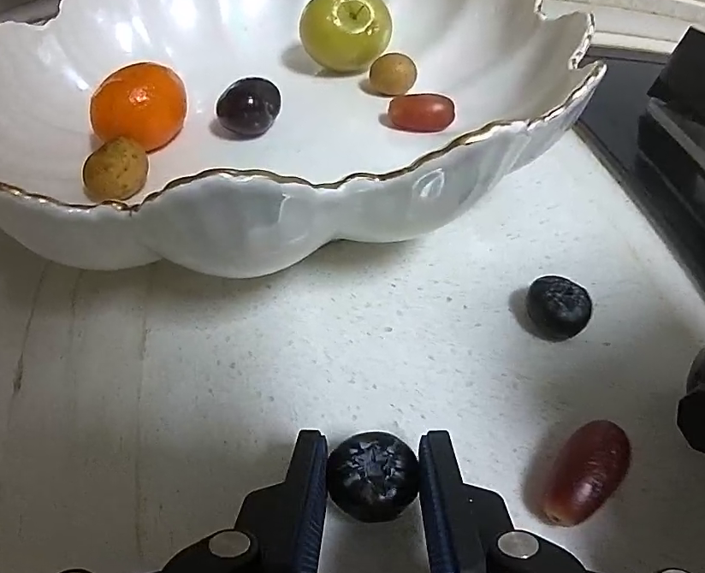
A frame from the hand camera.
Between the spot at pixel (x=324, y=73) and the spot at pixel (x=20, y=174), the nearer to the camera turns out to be the spot at pixel (x=20, y=174).
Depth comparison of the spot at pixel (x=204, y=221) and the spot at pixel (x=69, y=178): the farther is the spot at pixel (x=69, y=178).
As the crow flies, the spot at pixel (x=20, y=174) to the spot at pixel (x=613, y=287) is 9 inches.
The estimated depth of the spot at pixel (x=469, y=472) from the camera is 5 inches.
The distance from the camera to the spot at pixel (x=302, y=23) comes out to 10 inches.
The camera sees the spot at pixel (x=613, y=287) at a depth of 7 inches.
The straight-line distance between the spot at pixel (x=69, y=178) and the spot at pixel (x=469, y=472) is 8 inches.
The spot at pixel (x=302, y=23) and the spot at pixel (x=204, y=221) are 7 inches apart.
